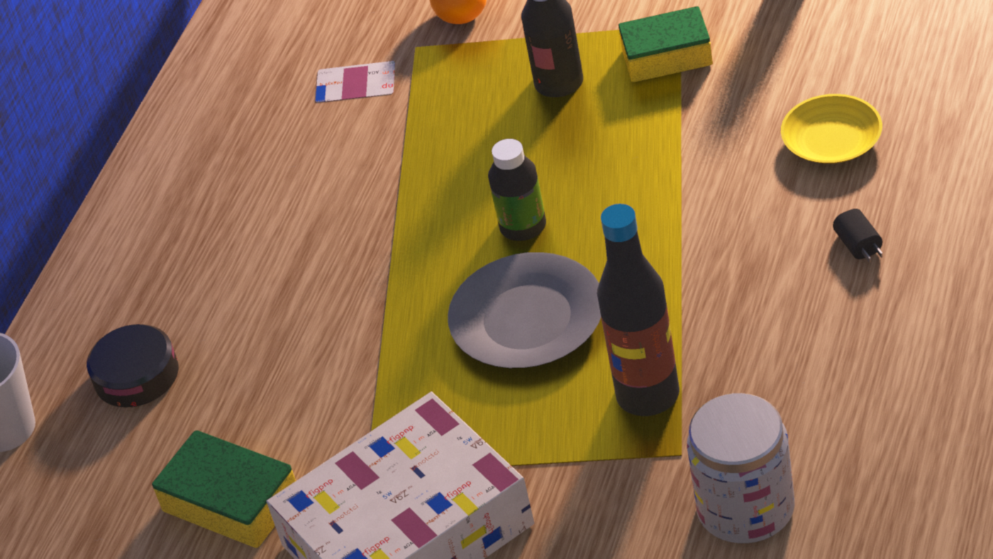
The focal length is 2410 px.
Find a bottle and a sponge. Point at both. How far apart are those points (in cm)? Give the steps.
Bottle: at (516, 192), depth ≈ 236.2 cm
Sponge: at (222, 487), depth ≈ 219.2 cm
Offset in the image plane ≈ 38.4 cm
Depth offset = 236.2 - 219.2 = 17.0 cm
Straight-line distance = √(offset in the image plane² + depth offset²) = √(38.4² + 17.0²) = 42.0 cm
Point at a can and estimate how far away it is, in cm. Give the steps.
Pixel: (132, 365)
Edges: (92, 382), (173, 348)
Size in the image = √((173 - 92)² + (382 - 348)²) = 88 px
Physical size ≈ 8.3 cm
Distance = focal length · physical size / size in the image = 2410 · 8.3 / 88 = 227.3 cm
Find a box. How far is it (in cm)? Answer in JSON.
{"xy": [406, 494], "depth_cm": 211.6}
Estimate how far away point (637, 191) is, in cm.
243.3
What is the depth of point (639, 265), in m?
2.110
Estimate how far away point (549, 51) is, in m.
2.506
